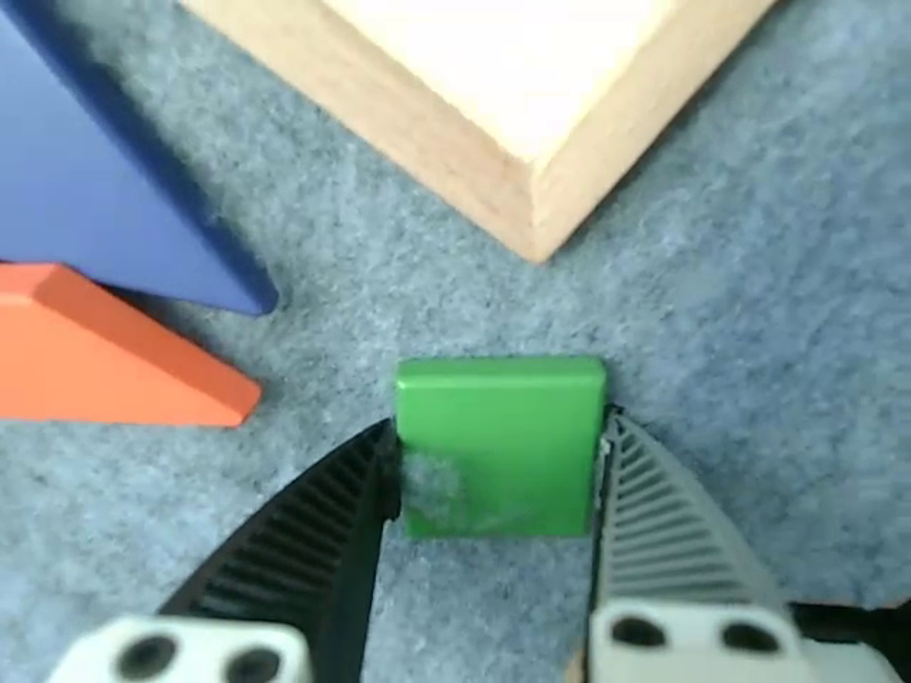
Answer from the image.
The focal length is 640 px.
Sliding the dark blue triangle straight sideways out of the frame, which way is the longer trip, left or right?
right

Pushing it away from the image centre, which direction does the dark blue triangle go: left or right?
left

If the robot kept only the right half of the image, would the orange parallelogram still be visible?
no

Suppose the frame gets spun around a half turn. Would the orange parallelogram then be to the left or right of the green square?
right

